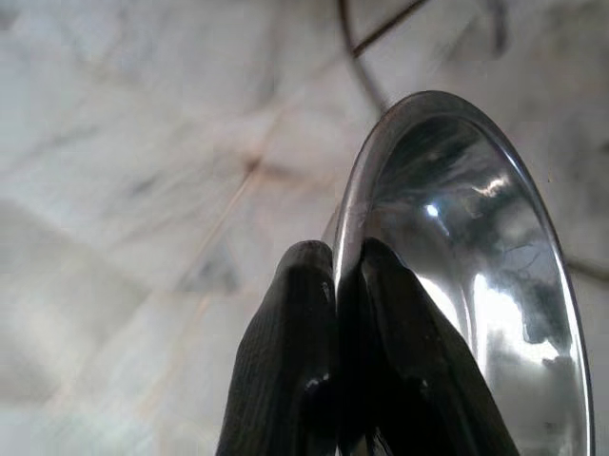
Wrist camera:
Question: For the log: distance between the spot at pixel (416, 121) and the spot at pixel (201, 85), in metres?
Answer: roughly 0.831 m

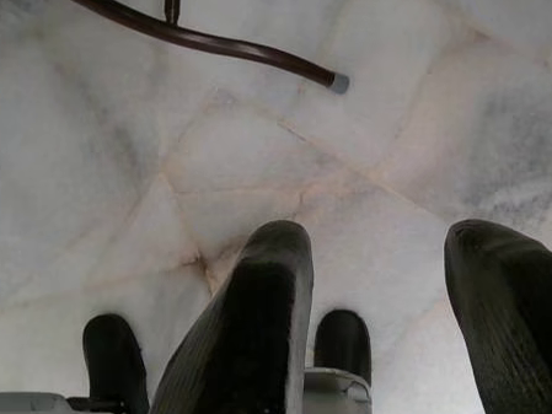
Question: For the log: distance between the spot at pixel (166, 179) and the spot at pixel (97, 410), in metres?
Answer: roughly 0.303 m

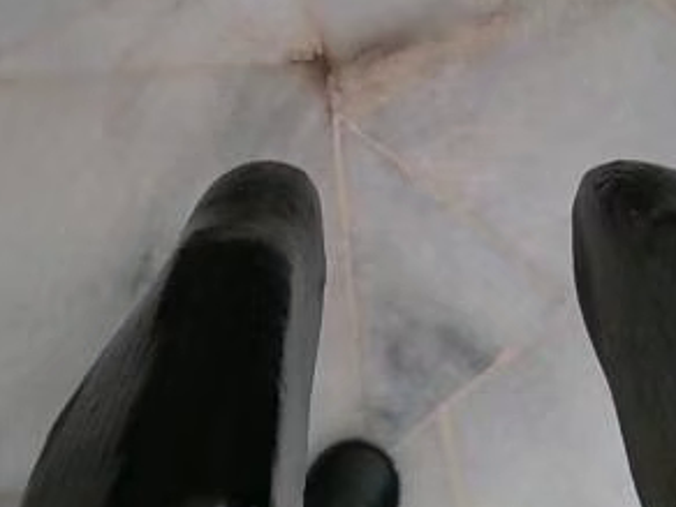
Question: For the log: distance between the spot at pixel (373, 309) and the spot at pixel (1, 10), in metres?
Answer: roughly 0.399 m

